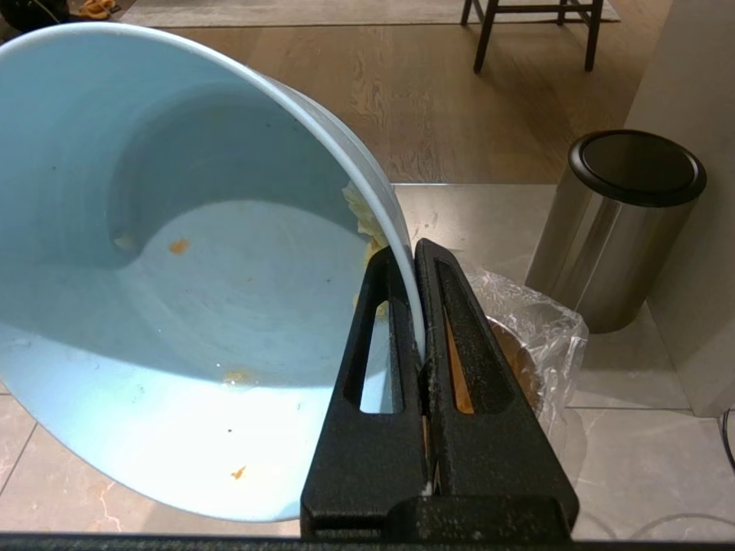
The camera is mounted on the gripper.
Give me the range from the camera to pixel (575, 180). 76.2 centimetres
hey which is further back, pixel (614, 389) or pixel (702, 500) pixel (614, 389)
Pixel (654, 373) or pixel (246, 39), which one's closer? pixel (654, 373)
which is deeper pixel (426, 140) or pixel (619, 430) pixel (426, 140)
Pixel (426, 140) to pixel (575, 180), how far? 69.1 centimetres
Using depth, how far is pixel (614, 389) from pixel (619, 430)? 7.5 centimetres
